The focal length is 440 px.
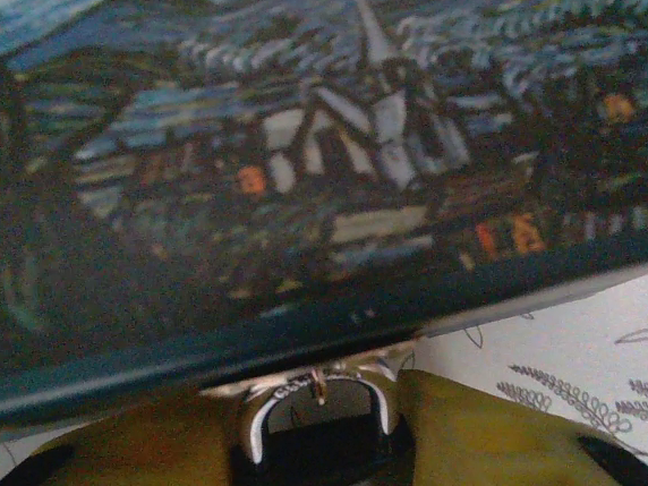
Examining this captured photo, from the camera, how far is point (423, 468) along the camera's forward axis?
65mm

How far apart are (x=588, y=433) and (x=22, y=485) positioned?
7.9cm

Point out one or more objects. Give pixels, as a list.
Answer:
- painted tin [288, 152]
- padlock [318, 425]

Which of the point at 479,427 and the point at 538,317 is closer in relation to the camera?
the point at 479,427

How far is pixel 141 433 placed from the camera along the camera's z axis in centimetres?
7.0

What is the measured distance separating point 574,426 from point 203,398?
0.06 m

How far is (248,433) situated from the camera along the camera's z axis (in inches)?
3.12

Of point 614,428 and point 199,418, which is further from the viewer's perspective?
point 614,428

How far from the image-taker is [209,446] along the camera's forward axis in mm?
64

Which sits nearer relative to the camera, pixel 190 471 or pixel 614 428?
pixel 190 471

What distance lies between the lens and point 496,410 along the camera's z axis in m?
0.07

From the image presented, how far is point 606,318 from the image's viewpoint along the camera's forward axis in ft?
0.37

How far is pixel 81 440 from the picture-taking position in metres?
0.07

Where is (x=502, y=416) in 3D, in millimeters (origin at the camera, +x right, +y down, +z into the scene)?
(29, 28, 72)

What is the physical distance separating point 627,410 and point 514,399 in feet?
0.09

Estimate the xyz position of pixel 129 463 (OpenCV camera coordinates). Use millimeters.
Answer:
(-27, 31, 61)

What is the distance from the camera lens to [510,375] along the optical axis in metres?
0.11
